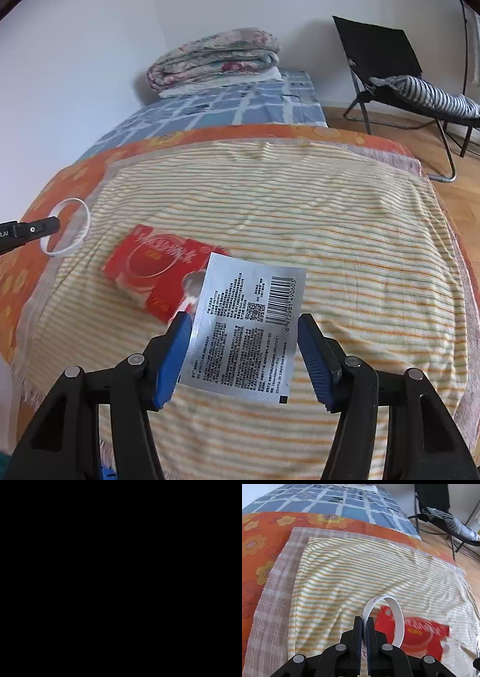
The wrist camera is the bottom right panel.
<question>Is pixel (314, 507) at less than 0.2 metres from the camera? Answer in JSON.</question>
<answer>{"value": false}</answer>
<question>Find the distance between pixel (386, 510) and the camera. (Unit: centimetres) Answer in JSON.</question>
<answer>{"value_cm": 71.7}</answer>
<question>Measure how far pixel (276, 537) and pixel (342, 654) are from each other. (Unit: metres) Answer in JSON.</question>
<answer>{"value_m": 0.380}</answer>
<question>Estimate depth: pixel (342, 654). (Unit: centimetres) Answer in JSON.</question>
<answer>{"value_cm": 7.0}</answer>
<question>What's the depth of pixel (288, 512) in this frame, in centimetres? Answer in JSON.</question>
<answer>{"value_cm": 42.3}</answer>
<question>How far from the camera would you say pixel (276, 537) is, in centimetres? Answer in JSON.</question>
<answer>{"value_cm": 32.0}</answer>
